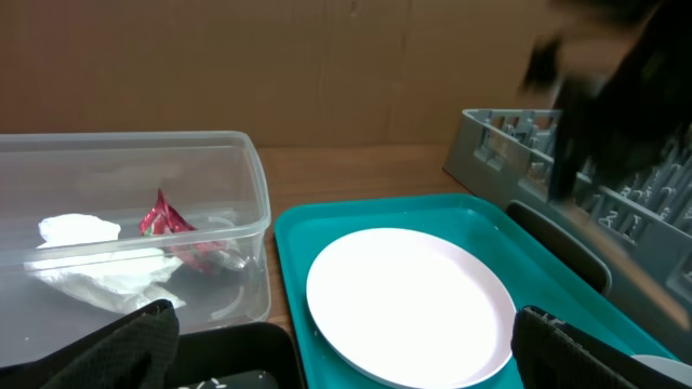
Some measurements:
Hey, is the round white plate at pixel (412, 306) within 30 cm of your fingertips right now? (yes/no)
yes
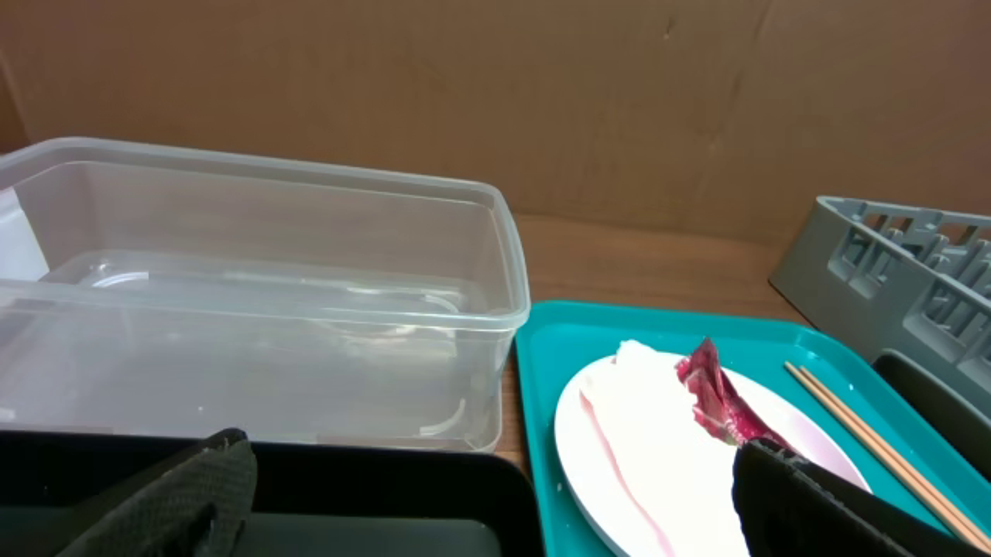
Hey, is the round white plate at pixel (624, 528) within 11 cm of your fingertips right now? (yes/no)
no
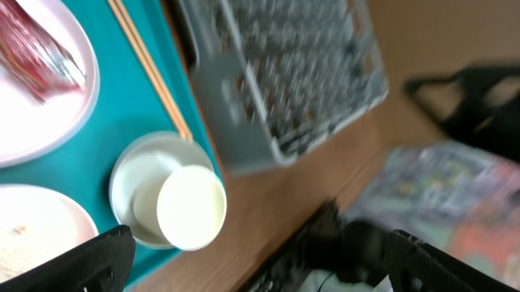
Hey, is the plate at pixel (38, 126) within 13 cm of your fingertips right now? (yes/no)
no
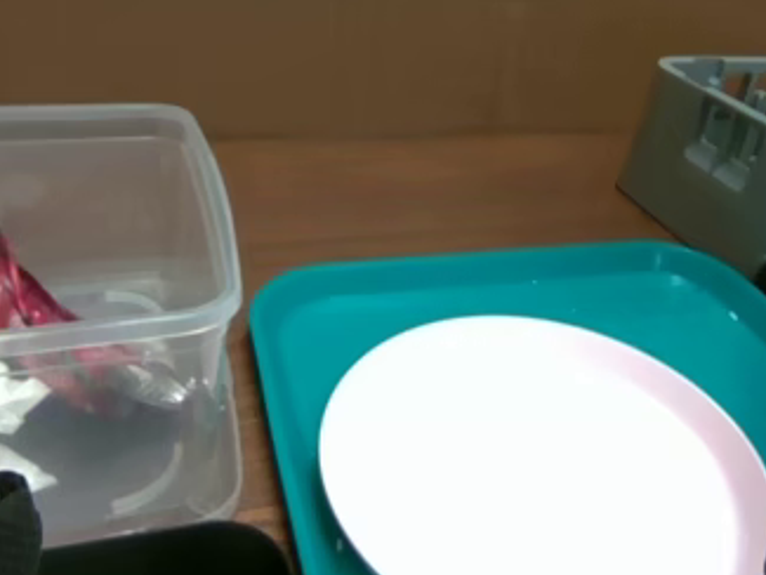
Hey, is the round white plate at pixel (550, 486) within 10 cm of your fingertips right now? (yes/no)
no
